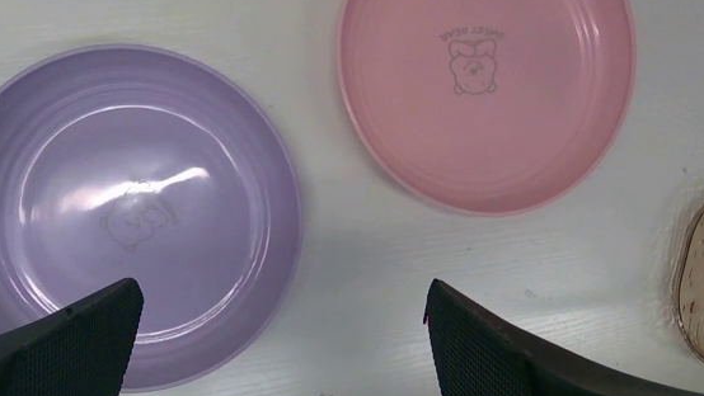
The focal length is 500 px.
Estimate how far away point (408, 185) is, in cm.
31.2
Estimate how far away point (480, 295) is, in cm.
34.2
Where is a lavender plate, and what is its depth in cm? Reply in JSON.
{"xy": [123, 208], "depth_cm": 30.3}
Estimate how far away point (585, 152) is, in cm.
34.1
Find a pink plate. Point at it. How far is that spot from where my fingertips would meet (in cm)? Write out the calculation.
Where the fingertips would meet: at (280, 287), depth ≈ 14.9 cm
Pink plate: at (487, 62), depth ≈ 33.1 cm
Forward = object depth - fingertip depth = 33.1 - 14.9 = 18.2 cm
Right of the fingertips ≈ 13.0 cm
Down from the fingertips ≈ -12.9 cm
Straight-line distance = √(forward² + right² + down²) = √(18.2² + 13.0² + (-12.9)²) = 25.8 cm
